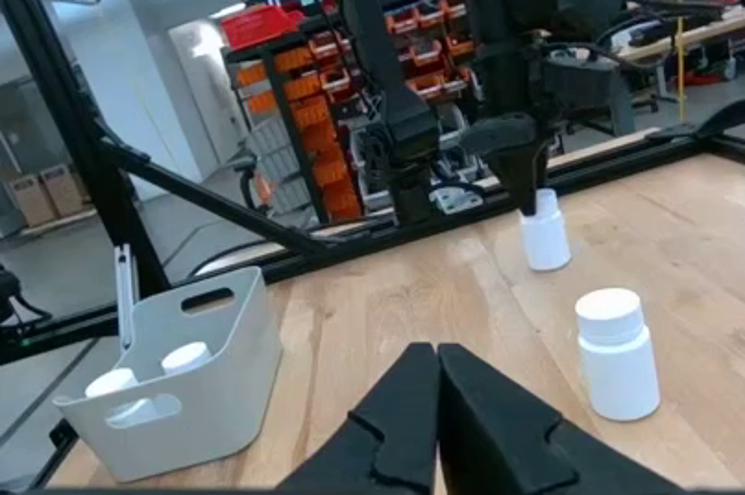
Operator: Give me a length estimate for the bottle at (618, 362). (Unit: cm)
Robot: 8.0cm
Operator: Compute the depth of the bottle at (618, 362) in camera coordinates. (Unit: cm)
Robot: 34.4cm
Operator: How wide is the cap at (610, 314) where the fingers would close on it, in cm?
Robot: 3.4cm
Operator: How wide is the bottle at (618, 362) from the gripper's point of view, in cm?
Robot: 4.0cm
